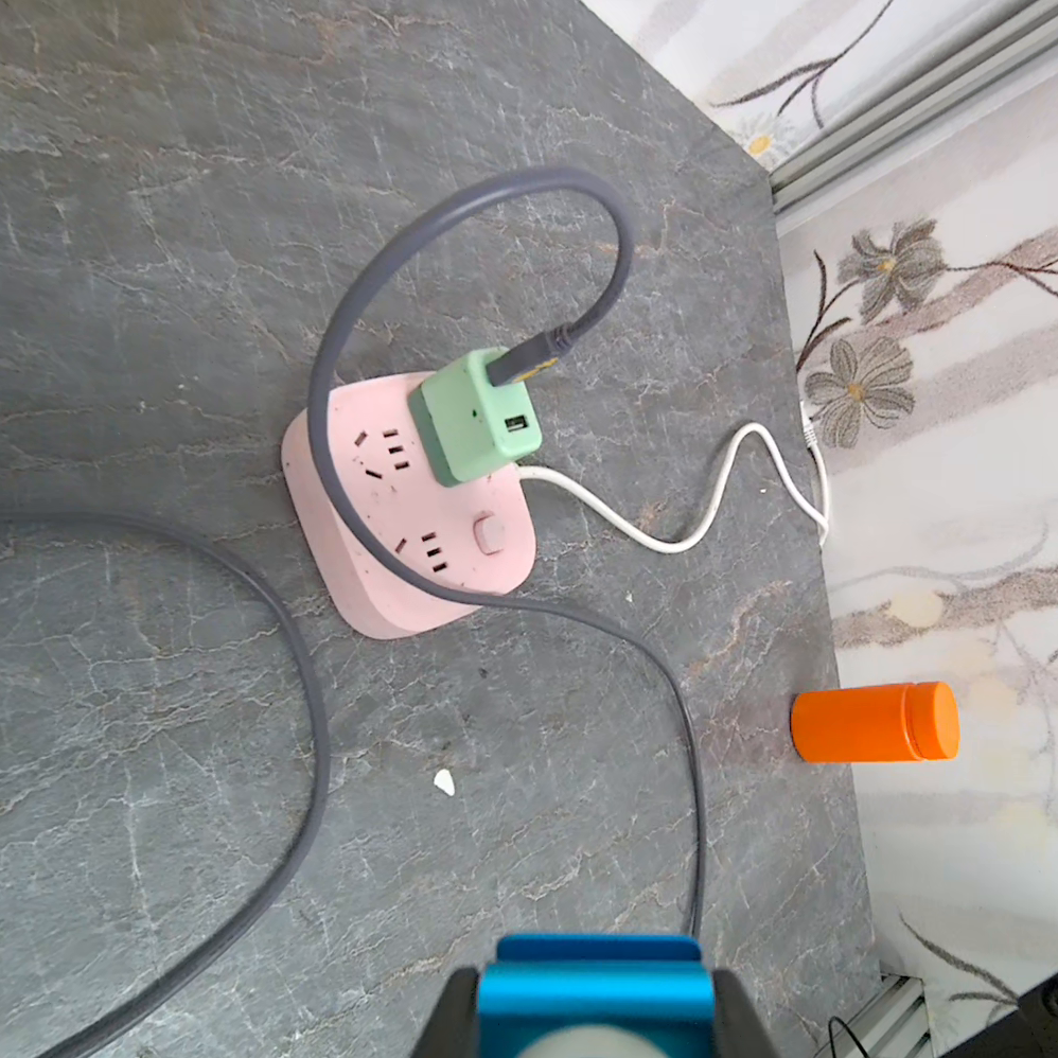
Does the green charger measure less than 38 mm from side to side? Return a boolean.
False

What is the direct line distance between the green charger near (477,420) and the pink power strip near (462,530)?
About 53 mm

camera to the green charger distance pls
About 273 mm

